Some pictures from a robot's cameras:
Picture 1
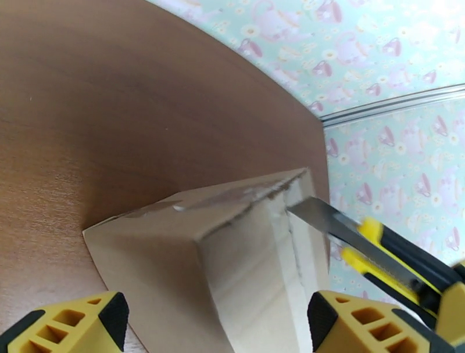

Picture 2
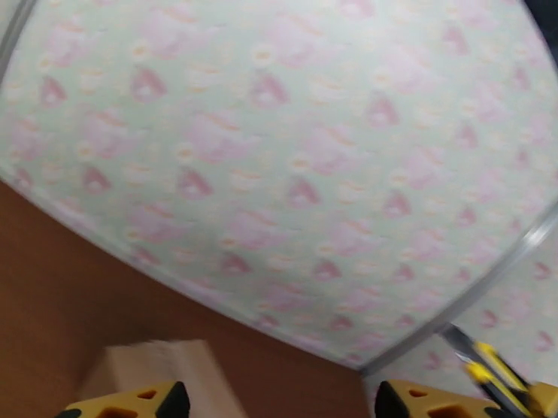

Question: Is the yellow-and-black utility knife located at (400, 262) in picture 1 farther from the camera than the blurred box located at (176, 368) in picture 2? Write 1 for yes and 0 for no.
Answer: 0

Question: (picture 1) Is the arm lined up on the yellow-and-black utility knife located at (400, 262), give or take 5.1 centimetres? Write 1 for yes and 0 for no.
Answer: 0

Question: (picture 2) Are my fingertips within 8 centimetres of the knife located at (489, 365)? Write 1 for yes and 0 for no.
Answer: 0

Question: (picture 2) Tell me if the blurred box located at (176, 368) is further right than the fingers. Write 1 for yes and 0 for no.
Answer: 0

